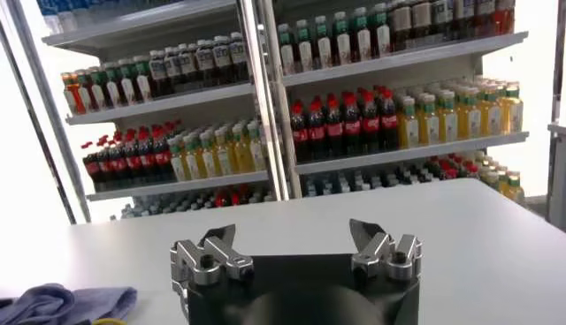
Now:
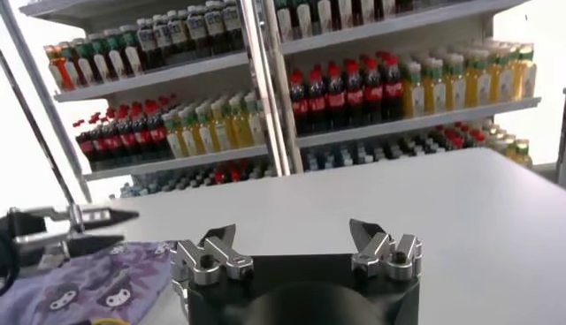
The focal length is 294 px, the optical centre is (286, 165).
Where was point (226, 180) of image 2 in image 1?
[227, 204]
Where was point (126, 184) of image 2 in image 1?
[128, 205]
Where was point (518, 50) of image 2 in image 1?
[505, 88]
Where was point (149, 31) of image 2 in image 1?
[160, 61]
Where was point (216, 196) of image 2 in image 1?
[216, 218]
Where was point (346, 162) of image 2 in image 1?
[343, 190]
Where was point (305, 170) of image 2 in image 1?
[304, 195]
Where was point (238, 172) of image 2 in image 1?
[238, 197]
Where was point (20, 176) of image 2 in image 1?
[22, 195]
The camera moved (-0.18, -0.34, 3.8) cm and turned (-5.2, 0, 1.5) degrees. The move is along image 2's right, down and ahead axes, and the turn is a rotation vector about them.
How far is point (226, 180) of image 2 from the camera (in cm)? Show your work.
Same point in image 1: (227, 204)
Lens distortion: small
Without the rotation = (227, 204) rotated by (5.2, 0, -1.5) degrees = (228, 179)
Parallax in x = 228 - 226 = 2 px, too small to triangulate
Estimated depth: about 129.5 cm
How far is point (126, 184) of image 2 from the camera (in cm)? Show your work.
Same point in image 1: (128, 205)
Lens distortion: small
Without the rotation = (128, 205) rotated by (5.2, 0, -1.5) degrees = (130, 182)
Parallax in x = 130 - 126 = 4 px, too small to triangulate
Estimated depth: about 154.3 cm
